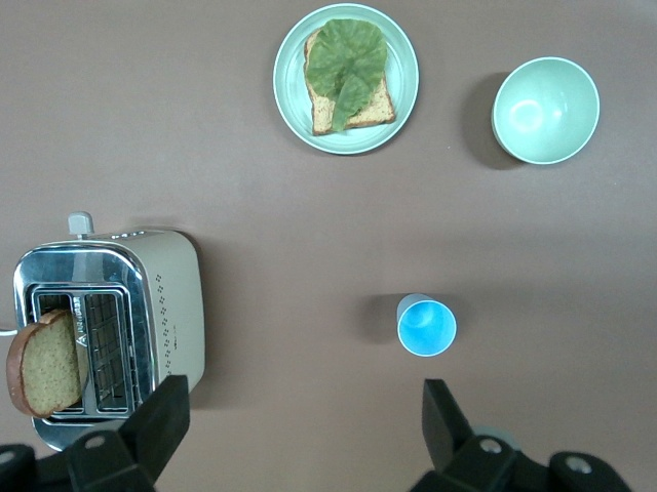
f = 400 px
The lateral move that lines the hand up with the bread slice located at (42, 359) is 30 cm to the left.
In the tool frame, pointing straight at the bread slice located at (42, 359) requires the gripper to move down.
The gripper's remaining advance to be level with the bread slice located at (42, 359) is 25 cm.
